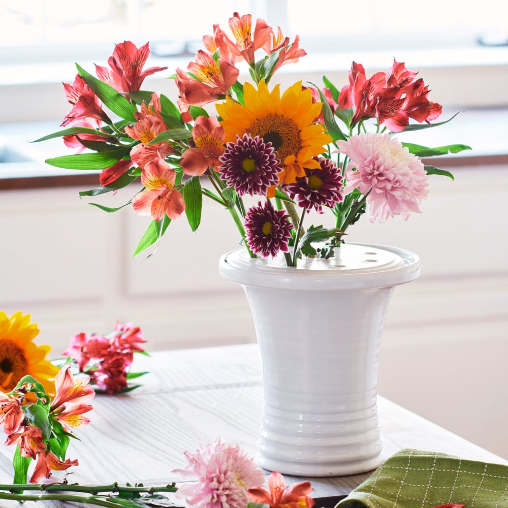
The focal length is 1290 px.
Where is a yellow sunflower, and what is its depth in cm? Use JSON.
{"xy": [279, 125], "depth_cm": 121.2}
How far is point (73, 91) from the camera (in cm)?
127.2
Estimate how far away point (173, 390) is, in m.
1.643
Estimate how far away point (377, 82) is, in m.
1.265
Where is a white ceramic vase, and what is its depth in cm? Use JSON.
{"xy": [321, 353], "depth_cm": 128.5}
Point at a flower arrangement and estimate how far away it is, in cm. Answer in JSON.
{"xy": [254, 140], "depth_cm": 118.5}
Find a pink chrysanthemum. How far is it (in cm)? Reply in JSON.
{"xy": [384, 175], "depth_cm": 120.0}
